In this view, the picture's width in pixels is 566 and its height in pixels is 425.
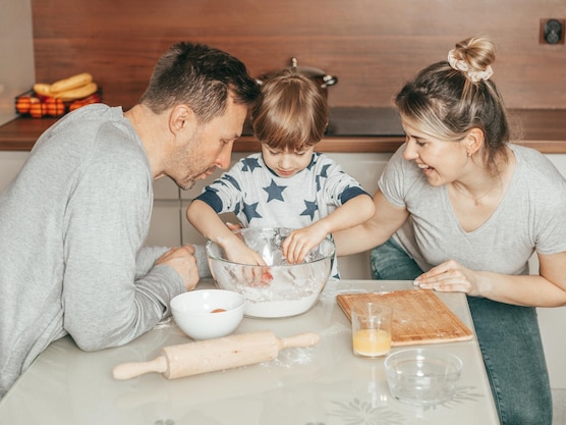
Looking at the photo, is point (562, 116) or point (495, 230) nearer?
point (495, 230)

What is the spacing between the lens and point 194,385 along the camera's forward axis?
121 cm

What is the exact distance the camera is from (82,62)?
10.4 ft

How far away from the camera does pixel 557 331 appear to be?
2.64 metres

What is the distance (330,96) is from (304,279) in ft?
5.88

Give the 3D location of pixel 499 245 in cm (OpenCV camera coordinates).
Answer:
(55, 8, 203)

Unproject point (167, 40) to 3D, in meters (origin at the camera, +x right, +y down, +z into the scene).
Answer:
(-0.46, -0.68, 3.12)

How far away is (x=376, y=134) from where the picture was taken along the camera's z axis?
257 centimetres

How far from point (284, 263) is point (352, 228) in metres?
0.47

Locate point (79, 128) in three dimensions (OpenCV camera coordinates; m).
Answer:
(-0.35, -0.15, 1.37)

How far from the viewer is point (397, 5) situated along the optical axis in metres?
3.05

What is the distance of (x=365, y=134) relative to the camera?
258cm

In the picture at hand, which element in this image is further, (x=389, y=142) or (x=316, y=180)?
(x=389, y=142)

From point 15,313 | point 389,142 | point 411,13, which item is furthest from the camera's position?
point 411,13

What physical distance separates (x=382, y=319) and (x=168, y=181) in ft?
4.67

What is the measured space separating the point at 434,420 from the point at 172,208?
5.55 ft

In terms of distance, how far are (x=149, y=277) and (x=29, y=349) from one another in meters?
0.27

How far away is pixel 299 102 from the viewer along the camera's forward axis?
1.94 metres

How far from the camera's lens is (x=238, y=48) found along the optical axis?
10.2 ft

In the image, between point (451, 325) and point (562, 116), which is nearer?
point (451, 325)

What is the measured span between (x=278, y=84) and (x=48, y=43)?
1566 millimetres

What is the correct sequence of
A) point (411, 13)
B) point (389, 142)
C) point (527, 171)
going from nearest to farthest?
1. point (527, 171)
2. point (389, 142)
3. point (411, 13)

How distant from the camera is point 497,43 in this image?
3.04 metres
